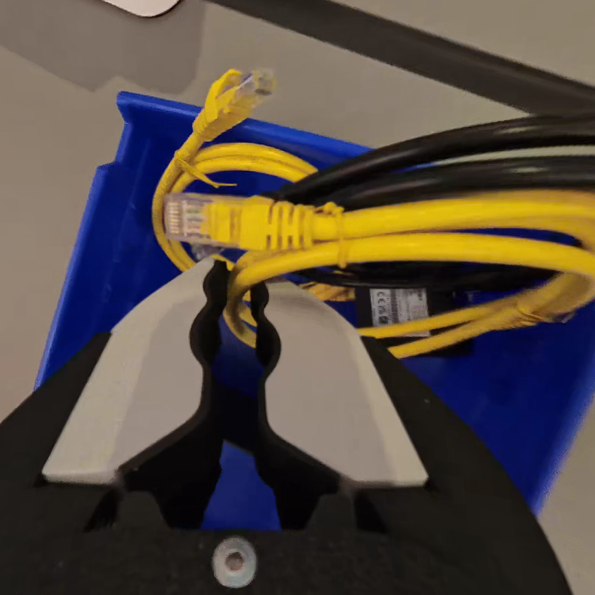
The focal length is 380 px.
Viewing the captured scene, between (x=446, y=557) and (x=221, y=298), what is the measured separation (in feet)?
0.277

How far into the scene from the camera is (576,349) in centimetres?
15.4

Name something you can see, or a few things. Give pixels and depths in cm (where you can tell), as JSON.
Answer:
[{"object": "label", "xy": [394, 305], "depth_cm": 19.5}, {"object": "blue bin", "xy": [92, 288], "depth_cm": 18.1}, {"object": "bundled yellow ethernet cord", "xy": [423, 225]}]

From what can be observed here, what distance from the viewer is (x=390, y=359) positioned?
92 mm

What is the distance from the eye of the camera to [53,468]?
0.189 ft

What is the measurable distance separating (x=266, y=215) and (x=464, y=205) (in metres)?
0.045

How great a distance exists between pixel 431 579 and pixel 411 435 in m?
0.026

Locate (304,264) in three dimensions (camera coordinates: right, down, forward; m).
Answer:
(0.000, -0.009, 0.100)

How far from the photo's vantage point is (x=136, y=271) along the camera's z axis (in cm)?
21.1

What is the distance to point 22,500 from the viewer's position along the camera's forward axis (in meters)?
0.053

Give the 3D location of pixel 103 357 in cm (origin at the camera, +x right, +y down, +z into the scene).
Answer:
(-4.5, 1.3, 8.0)

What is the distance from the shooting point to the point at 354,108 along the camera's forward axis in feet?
0.821

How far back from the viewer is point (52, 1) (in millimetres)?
270

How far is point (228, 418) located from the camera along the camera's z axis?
21.4 centimetres

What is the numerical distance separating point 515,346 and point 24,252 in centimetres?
34.1
